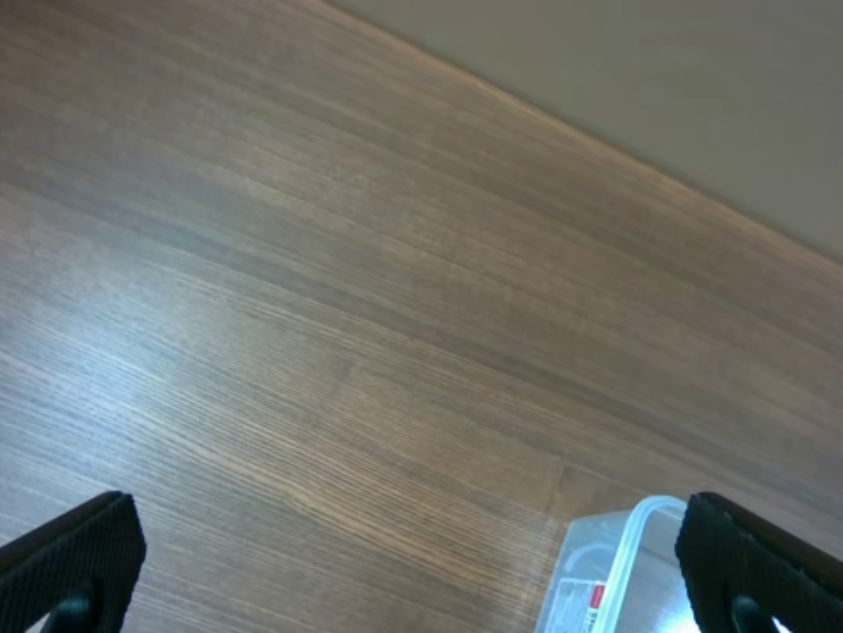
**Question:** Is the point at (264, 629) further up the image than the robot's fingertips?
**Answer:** No.

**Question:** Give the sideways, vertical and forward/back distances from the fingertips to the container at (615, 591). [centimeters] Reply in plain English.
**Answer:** 9.8 cm right, 16.7 cm down and 11.8 cm forward from the fingertips.

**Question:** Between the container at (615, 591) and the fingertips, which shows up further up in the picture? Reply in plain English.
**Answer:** The fingertips are further up in the picture.

